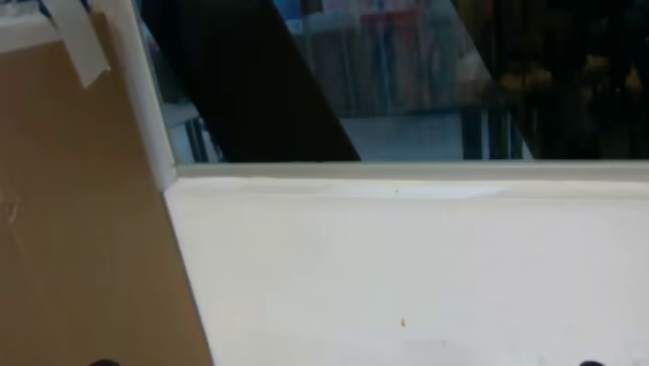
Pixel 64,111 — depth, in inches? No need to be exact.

About 25 inches.

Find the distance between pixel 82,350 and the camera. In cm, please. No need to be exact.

I'd say 66 centimeters.

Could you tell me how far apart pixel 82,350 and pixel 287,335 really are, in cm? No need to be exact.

approx 28 centimeters

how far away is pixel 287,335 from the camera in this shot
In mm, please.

790 millimeters, roughly.

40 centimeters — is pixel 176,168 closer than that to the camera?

No

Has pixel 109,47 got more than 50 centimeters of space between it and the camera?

Yes

